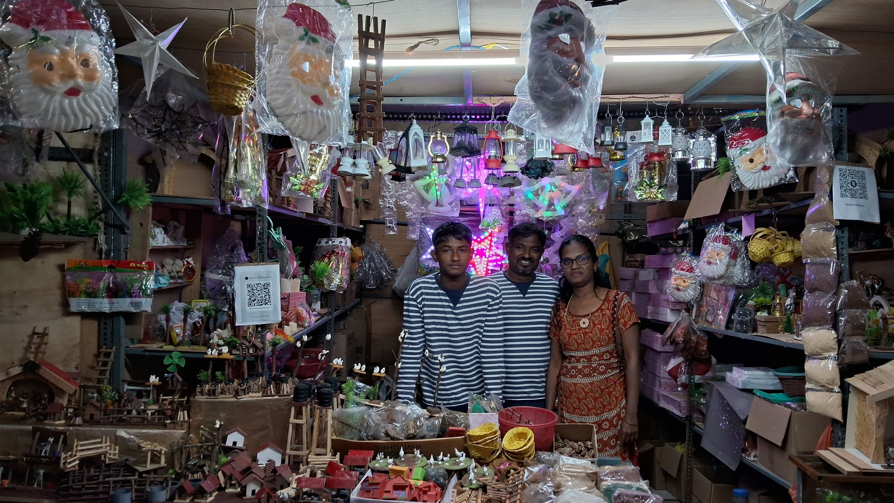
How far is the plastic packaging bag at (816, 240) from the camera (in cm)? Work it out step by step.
Edges: (800, 240), (836, 240)
Actual size: about 15.9 cm
Apparent size = 836 - 800 = 36 px
Focal length: about 570 px
Distance = focal length * actual size / apparent size = 570 * 15.9 / 36 = 251.8 cm
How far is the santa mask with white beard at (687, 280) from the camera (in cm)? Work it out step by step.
Edges: (686, 252), (686, 302)
Actual size: about 33.7 cm
Apparent size = 302 - 252 = 50 px
Distance = focal length * actual size / apparent size = 570 * 33.7 / 50 = 384.2 cm
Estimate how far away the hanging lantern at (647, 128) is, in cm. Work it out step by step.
Edges: (647, 110), (647, 142)
Actual size: about 16.6 cm
Apparent size = 142 - 110 = 32 px
Distance = focal length * actual size / apparent size = 570 * 16.6 / 32 = 295.7 cm
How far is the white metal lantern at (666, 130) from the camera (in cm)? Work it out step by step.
Edges: (665, 118), (664, 145)
Actual size: about 14.8 cm
Apparent size = sqrt((665 - 664)^2 + (145 - 118)^2) = 27 px
Distance = focal length * actual size / apparent size = 570 * 14.8 / 27 = 312.4 cm
